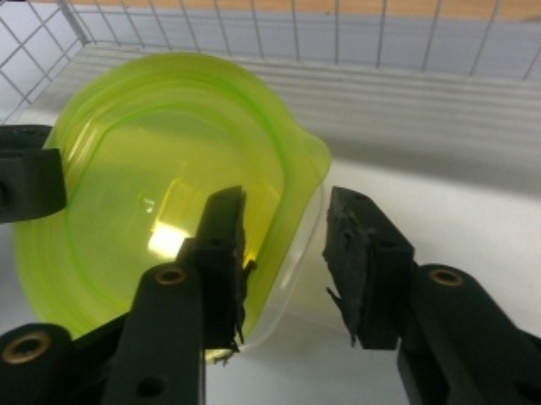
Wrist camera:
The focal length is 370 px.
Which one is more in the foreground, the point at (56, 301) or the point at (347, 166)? The point at (56, 301)
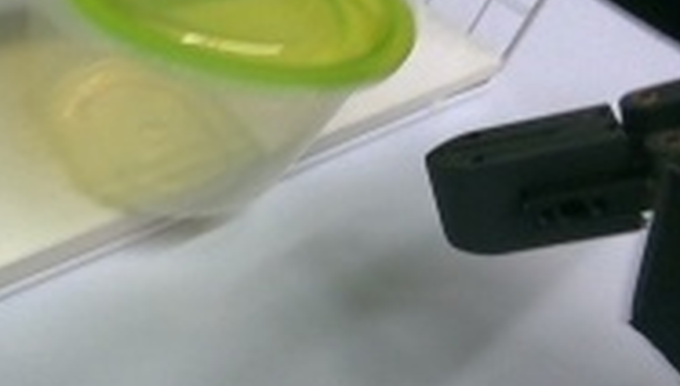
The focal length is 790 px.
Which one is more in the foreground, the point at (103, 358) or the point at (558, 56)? The point at (103, 358)
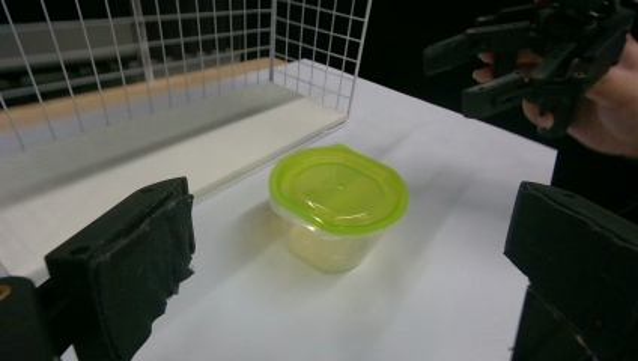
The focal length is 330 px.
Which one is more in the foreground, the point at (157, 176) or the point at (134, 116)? The point at (157, 176)
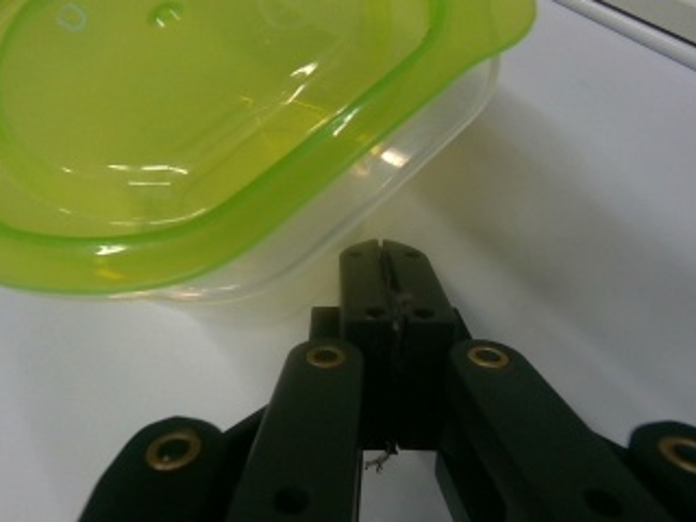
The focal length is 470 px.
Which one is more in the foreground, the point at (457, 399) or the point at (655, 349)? The point at (457, 399)
